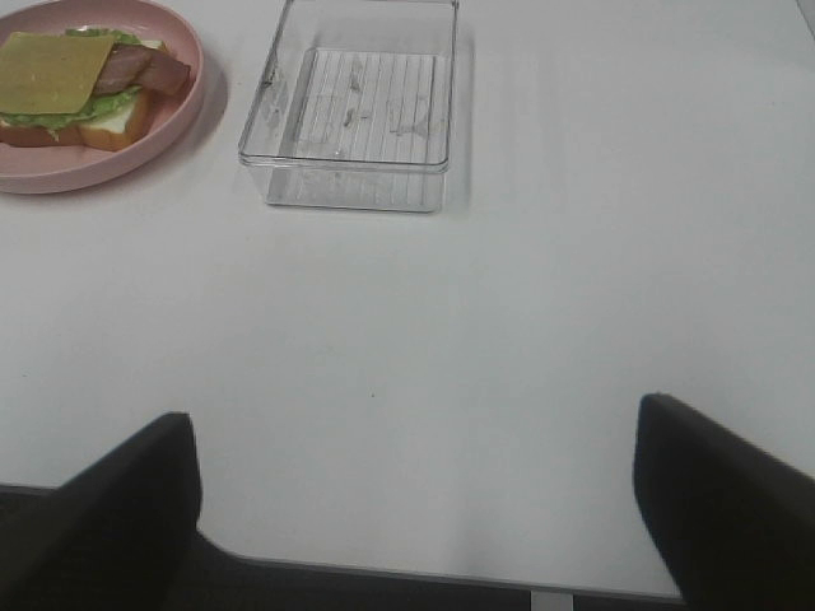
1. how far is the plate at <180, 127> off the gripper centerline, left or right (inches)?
left: 6.0
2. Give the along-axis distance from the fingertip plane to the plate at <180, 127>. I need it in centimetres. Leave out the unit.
36.2
